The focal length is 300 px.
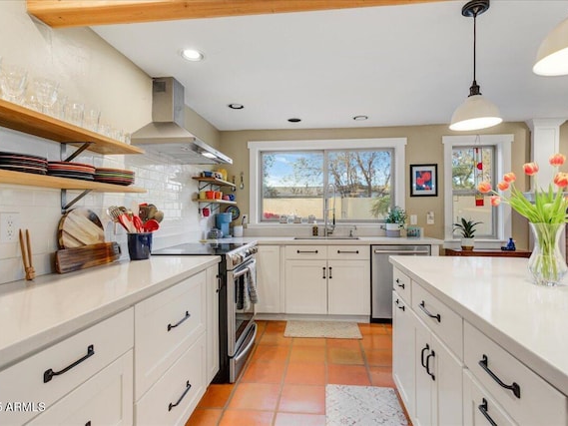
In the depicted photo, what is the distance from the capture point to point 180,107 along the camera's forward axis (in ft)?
8.58

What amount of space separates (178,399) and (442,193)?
3.69 m

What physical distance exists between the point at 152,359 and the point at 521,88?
11.8 feet

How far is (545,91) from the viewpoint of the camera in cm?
281

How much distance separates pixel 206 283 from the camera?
2012 mm

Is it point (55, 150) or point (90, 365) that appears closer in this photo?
point (90, 365)

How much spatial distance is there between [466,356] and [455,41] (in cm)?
196

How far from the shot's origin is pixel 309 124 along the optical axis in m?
3.88

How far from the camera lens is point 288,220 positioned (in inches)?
167

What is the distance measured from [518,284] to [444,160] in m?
2.98

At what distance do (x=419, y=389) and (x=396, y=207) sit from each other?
2.74 metres

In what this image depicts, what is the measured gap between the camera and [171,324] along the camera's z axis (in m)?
1.53

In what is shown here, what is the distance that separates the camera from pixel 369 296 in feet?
11.1

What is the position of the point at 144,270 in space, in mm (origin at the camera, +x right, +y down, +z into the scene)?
(-758, 315, 1672)

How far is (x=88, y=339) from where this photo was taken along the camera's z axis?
0.97 m

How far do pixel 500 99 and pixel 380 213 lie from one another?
1.81 meters

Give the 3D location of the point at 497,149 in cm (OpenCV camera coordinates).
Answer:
(280, -84, 389)

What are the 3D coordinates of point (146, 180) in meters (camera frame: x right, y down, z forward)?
(-1.10, -0.26, 2.47)

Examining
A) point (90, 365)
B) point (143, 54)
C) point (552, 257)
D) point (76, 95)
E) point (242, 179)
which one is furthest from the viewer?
point (242, 179)

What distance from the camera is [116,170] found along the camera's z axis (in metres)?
1.75

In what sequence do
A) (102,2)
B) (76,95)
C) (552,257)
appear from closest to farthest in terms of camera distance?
(552,257)
(102,2)
(76,95)

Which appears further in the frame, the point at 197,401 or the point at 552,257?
the point at 197,401
